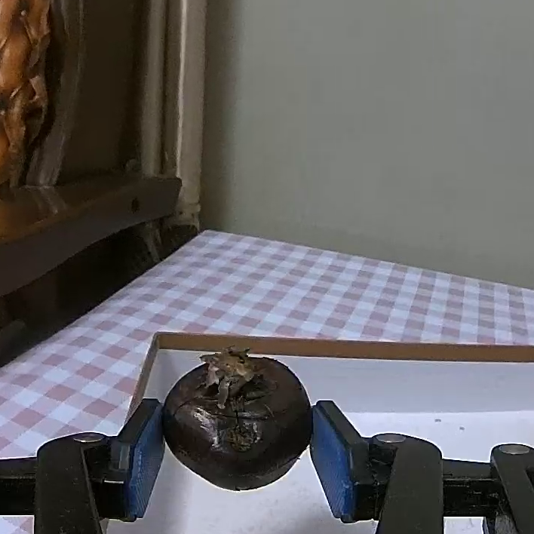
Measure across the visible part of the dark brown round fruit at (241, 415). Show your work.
Physical span ≈ 3.6 cm
Edges: (196, 474), (281, 364)
Apparent span = √((281 - 196)² + (474 - 364)²) = 139 px
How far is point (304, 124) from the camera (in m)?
0.615
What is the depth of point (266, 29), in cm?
59.5
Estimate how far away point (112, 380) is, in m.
0.343
